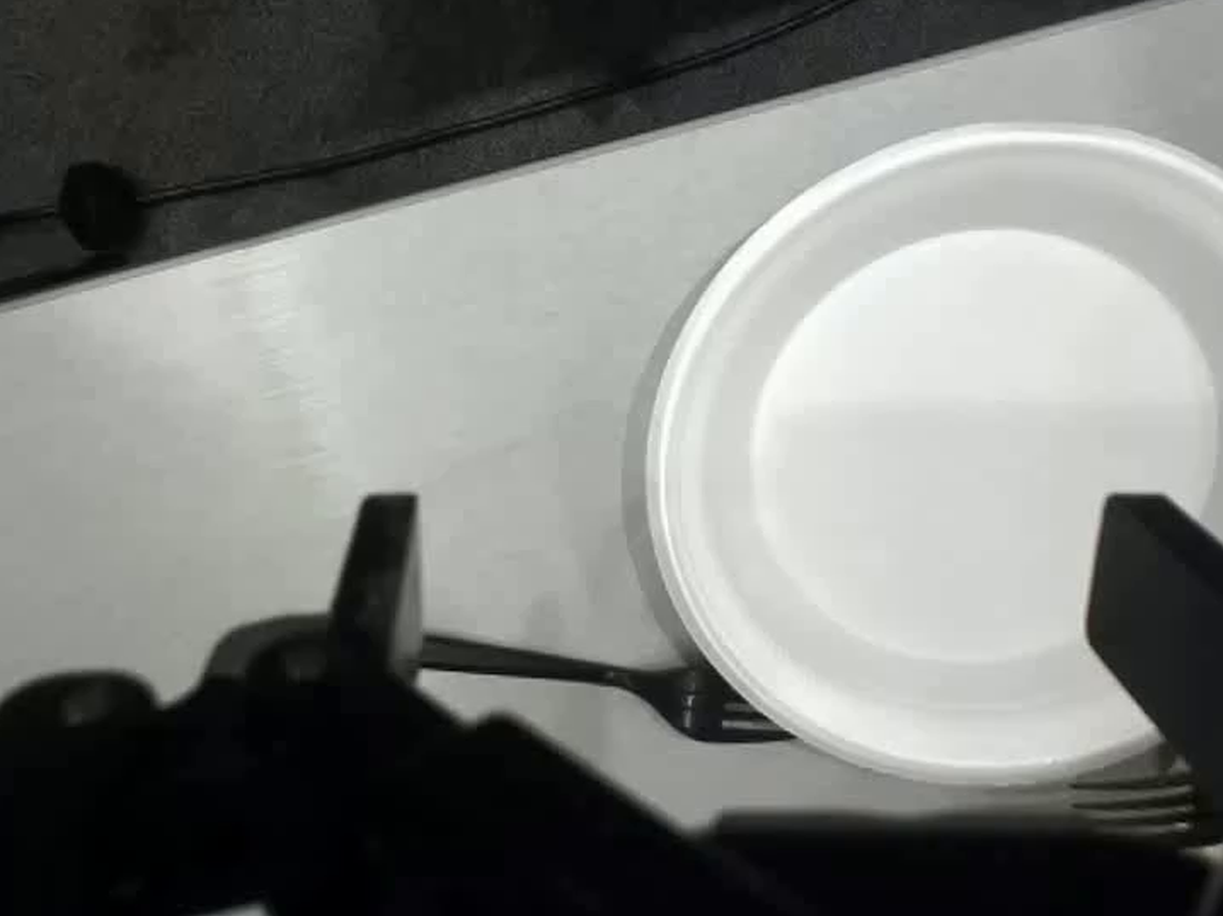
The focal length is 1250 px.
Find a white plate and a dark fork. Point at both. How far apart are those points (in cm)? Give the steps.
White plate: pixel (1022, 327), depth ≈ 41.7 cm
Dark fork: pixel (689, 693), depth ≈ 45.5 cm
Difference across the image ≈ 16.9 cm
Depth difference = 45.5 - 41.7 = 3.8 cm
Total distance = sqrt(difference across the image^2 + depth difference^2) = sqrt(16.9^2 + 3.8^2) = 17.3 cm
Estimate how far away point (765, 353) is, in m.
0.423
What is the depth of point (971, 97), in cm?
40.3
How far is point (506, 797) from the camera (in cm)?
9.0
